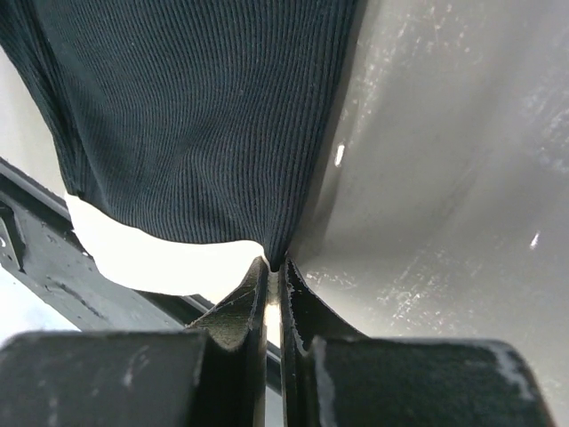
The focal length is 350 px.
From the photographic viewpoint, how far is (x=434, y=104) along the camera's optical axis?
0.093 metres

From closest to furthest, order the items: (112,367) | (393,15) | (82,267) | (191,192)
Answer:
(112,367) < (393,15) < (191,192) < (82,267)

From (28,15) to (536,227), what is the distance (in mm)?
198

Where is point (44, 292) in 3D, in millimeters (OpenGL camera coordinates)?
(-214, -68, -308)

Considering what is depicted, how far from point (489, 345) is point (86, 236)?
195mm

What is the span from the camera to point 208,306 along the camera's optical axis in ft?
0.719

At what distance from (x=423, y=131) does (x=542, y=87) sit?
0.092 ft

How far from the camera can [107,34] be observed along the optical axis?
12.7 cm

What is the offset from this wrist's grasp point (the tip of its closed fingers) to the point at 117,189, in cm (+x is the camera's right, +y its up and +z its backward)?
(-7.2, 3.3, -0.9)

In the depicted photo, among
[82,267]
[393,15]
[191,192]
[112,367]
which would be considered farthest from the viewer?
[82,267]

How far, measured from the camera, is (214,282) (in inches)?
6.30

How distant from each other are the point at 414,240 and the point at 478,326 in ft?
0.127

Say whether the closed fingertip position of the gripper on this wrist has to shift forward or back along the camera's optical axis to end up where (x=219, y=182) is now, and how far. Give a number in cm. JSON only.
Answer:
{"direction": "back", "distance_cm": 1.9}

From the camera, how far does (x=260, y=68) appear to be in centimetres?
10.7

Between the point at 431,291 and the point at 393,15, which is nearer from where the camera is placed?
the point at 393,15

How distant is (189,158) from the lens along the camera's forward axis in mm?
134

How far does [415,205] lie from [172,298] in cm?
17.9

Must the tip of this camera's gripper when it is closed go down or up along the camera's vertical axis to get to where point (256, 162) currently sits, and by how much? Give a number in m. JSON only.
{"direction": "up", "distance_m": 0.039}

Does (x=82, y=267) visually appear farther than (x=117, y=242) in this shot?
Yes

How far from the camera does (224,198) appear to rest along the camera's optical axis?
0.132 m

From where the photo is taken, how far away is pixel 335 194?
12.2cm

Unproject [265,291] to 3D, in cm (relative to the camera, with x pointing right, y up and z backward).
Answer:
(-0.6, -2.2, -10.3)

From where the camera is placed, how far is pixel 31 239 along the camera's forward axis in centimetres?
27.8

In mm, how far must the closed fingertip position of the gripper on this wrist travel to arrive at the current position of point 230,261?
19

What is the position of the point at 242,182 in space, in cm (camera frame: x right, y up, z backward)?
(-1.5, 1.2, -12.6)

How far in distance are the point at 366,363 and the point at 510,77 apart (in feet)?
0.273
